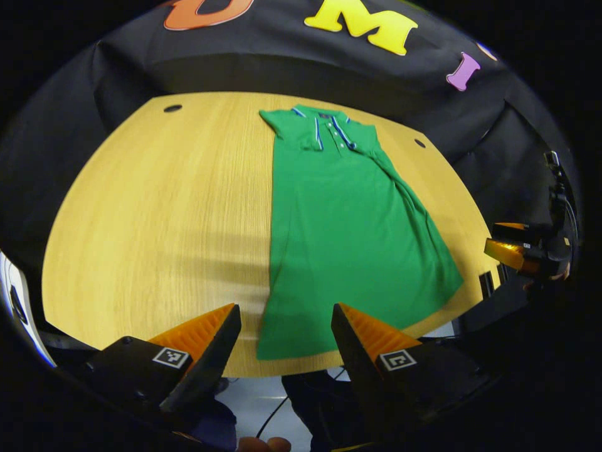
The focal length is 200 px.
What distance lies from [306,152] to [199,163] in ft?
0.638

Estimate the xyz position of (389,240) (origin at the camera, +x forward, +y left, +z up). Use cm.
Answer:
(28.8, -13.7, -2.5)

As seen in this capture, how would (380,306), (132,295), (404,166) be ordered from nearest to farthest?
(132,295) → (380,306) → (404,166)

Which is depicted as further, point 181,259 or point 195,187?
point 195,187

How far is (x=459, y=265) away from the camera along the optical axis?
1.009ft

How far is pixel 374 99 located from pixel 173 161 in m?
0.682

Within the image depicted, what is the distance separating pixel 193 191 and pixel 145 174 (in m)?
0.109

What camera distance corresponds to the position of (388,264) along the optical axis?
10.38 inches

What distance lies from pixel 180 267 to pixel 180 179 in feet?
0.503

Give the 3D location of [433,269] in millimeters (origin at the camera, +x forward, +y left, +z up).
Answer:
(277, -223, -81)

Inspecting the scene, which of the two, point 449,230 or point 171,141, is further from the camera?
point 449,230

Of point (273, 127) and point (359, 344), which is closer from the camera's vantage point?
point (359, 344)

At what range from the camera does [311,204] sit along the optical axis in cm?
28.6

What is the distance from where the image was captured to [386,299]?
0.769ft

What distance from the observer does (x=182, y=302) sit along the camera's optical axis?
173 mm

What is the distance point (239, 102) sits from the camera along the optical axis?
44.2 centimetres

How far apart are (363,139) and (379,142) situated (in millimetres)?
61

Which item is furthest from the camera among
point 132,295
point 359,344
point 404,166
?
point 404,166

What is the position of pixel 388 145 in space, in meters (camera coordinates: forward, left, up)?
(0.484, -0.248, 0.257)

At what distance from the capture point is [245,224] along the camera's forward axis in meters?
0.245

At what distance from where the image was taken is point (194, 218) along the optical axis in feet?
0.756

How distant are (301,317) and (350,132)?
0.472 meters

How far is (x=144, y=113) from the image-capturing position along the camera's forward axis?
0.340 metres
